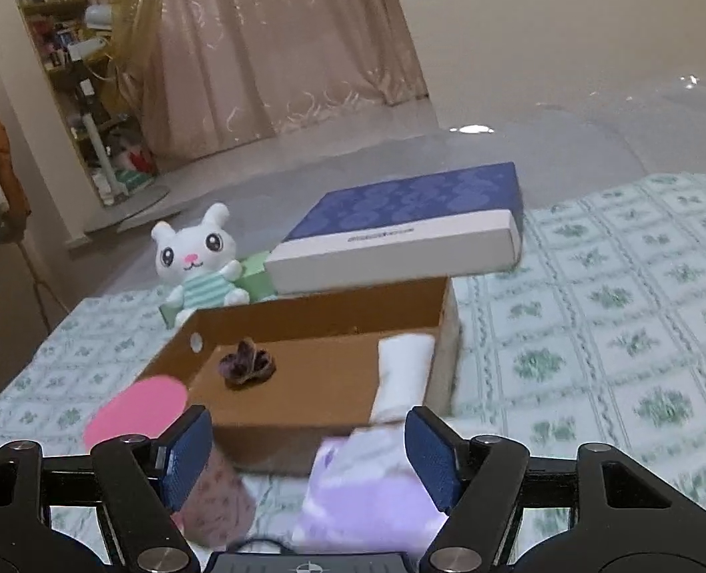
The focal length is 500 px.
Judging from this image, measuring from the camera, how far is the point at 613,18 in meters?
1.142

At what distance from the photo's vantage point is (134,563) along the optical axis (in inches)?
2.25

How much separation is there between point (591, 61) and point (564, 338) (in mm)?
1136

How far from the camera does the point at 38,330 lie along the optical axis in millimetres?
1622

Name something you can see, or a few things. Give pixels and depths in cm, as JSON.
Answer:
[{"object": "purple tissue pack", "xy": [364, 493], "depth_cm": 30.0}, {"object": "brown cardboard tray", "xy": [290, 409], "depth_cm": 50.6}, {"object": "white plush bunny", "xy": [197, 263], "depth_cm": 69.2}, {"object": "dark purple scrunchie", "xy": [247, 363], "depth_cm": 55.2}, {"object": "rolled white towel", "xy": [404, 369], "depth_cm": 46.8}, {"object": "pink-lidded tub", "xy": [140, 409], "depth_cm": 34.8}]

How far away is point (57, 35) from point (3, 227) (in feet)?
4.348

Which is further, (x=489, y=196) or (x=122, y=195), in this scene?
(x=122, y=195)

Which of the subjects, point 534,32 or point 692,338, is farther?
point 534,32

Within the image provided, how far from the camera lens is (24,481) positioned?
0.070m

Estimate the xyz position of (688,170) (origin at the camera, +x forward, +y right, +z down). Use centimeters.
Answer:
(68.2, 56.6, -19.4)

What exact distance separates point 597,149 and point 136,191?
1.808m

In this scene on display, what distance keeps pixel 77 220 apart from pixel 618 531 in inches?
83.35

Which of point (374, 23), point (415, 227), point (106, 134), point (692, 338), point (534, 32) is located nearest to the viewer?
point (692, 338)

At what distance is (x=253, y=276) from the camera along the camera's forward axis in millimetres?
748

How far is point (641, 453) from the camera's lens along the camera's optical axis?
0.324 m

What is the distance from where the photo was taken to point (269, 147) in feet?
6.549

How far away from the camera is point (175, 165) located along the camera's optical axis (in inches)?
92.25

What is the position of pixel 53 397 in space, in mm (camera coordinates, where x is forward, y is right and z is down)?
(660, -463, 173)
